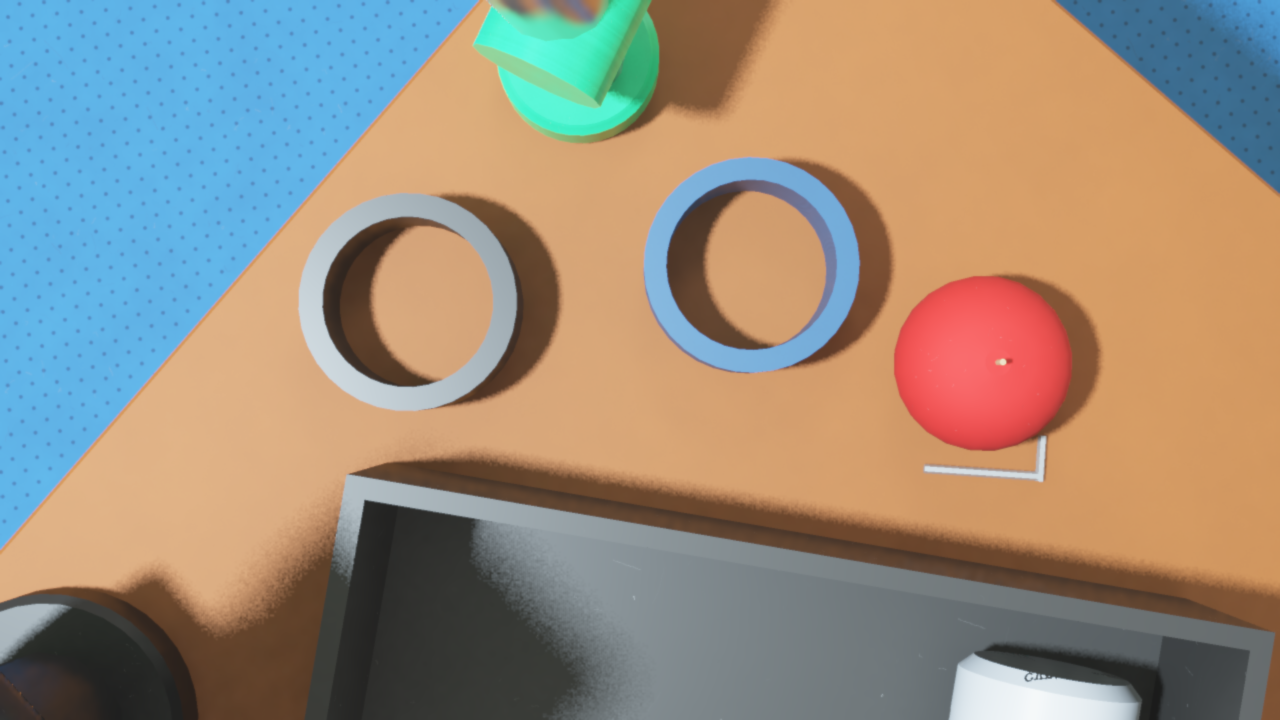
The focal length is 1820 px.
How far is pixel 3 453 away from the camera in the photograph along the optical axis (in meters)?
1.648

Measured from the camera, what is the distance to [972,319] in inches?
31.03

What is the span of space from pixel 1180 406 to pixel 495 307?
32.5cm

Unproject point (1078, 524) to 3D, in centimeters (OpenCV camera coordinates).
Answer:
(20.6, 7.7, 85.5)

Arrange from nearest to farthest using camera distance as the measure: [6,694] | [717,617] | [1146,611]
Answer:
1. [6,694]
2. [1146,611]
3. [717,617]

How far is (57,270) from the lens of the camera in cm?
165.0

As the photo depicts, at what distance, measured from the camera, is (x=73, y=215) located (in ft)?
5.417

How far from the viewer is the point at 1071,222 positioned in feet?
2.811

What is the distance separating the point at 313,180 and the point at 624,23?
0.985 metres

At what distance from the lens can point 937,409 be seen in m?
0.796

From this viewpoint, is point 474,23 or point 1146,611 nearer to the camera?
point 1146,611

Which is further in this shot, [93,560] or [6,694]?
[93,560]

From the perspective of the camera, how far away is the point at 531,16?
2.196 ft

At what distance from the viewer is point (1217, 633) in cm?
73.4

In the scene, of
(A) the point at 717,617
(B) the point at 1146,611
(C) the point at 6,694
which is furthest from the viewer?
(A) the point at 717,617

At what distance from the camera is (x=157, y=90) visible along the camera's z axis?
5.423ft

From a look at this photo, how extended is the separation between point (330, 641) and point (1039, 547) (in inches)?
13.21

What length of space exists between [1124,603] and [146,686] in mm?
430

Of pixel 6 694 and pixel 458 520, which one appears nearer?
pixel 6 694

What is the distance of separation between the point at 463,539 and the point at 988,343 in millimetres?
259

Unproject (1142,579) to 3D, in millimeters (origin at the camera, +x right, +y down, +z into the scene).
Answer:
(236, 103, 854)

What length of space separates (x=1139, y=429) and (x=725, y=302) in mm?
203

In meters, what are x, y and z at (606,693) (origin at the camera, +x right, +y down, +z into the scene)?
(-0.016, 0.156, 0.850)
